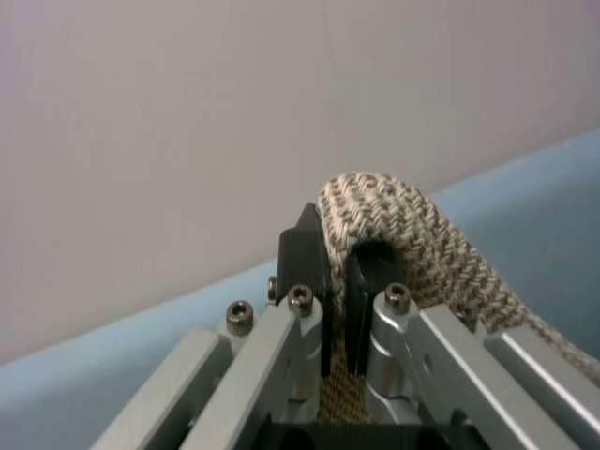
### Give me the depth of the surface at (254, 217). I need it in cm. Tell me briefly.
Approximately 68.7 cm.

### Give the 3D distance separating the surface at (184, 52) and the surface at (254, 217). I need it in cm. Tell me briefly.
Somewhere around 28.6 cm.

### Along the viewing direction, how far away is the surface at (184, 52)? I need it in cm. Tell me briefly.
Approximately 59.5 cm.

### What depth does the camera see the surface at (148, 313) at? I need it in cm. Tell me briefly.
I'd estimate 65.6 cm.

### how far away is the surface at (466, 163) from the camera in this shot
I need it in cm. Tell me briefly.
The depth is 70.2 cm.

